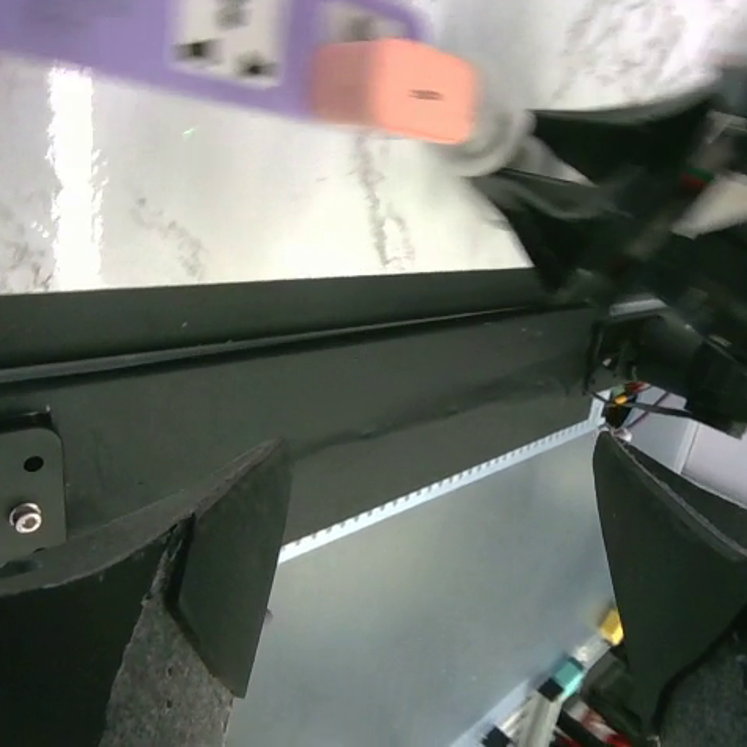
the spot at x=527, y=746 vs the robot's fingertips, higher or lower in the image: lower
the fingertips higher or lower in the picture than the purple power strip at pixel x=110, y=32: lower
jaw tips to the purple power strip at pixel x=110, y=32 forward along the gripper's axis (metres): 0.130
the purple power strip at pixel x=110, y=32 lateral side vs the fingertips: left
